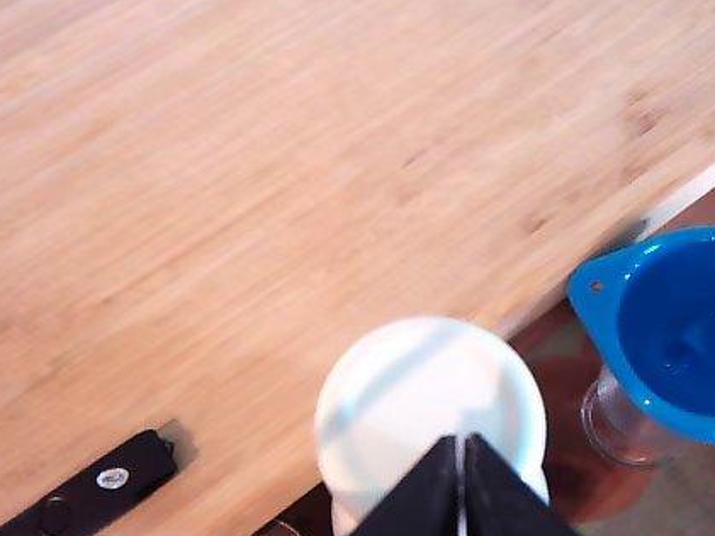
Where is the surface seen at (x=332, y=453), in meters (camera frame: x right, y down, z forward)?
(-0.004, 0.033, 0.136)

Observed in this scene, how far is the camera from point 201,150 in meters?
0.33

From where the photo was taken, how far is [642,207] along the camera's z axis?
0.30m

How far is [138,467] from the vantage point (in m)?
0.26

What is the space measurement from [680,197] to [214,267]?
0.621 feet

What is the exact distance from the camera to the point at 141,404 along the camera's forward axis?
282mm

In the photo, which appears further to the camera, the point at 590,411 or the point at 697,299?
the point at 590,411

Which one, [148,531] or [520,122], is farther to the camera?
[520,122]

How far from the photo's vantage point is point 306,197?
31.8cm

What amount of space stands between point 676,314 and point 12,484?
0.821 ft

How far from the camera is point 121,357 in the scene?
293 mm

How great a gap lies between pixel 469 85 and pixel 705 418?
169 millimetres

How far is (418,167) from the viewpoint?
31.8 centimetres

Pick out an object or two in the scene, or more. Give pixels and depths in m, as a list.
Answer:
- lid (427, 411): 0.136 m

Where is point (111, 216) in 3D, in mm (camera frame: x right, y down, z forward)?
(-98, -21, 325)

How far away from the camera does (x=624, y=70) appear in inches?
12.85

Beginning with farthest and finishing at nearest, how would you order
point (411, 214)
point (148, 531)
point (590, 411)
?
point (590, 411) → point (411, 214) → point (148, 531)

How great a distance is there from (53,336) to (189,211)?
0.07 metres
